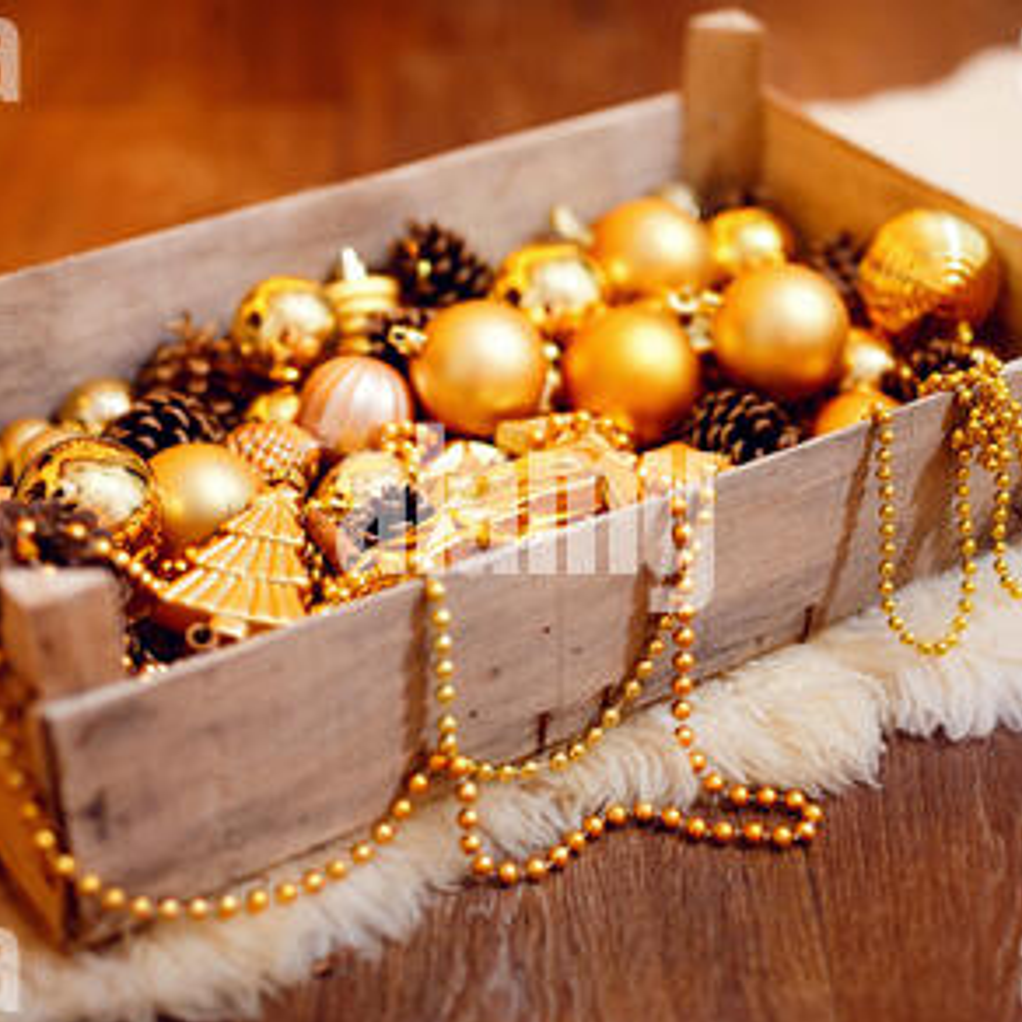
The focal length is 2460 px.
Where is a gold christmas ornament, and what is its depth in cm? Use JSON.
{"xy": [635, 372], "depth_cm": 112.6}
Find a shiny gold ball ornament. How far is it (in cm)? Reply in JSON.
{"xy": [929, 271], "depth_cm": 115.9}
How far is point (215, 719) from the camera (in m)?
0.913
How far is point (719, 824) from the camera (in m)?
0.998
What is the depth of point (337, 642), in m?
0.931
